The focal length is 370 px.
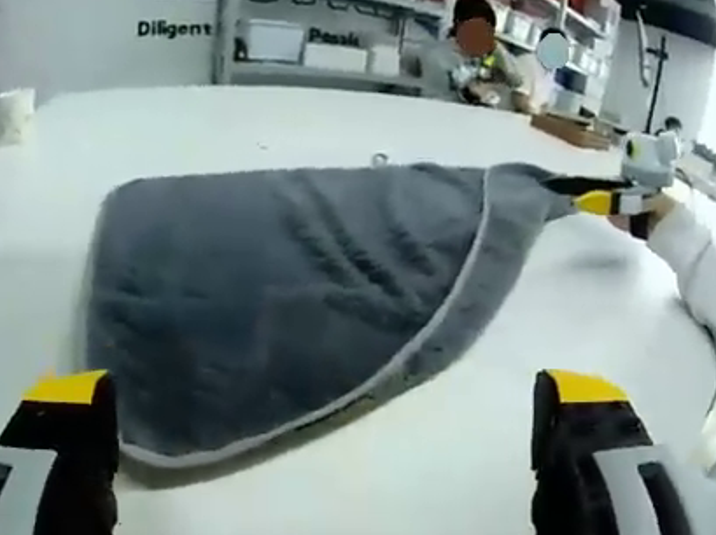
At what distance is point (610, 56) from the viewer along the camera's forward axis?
138.03 inches

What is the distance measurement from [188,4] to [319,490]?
9.020 feet

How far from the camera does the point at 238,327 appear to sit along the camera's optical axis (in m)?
0.212

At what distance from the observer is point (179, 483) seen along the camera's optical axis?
131mm

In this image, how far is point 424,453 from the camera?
0.563 ft

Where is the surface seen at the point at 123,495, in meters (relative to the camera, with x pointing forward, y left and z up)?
(0.116, 0.097, -0.106)

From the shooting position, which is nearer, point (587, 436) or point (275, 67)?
point (587, 436)

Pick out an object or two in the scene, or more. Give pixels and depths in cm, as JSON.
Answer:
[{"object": "person", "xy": [473, 49], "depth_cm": 145.3}, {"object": "grey towel", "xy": [279, 287], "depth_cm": 25.1}, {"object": "pale cup", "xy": [14, 114], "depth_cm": 35.9}, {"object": "white table", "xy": [456, 493], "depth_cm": 15.3}]

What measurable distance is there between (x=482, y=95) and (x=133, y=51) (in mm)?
2226

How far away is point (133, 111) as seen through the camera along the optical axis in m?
0.608

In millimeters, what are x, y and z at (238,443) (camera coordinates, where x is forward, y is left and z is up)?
(151, 52, -83)

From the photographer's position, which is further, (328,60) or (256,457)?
(328,60)

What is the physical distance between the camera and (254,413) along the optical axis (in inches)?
6.56

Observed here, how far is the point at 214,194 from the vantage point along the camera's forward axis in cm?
34.8

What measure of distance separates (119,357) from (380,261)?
0.674ft

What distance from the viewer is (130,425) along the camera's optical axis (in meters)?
0.139

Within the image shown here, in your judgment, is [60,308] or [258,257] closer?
[60,308]

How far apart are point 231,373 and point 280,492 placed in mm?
69
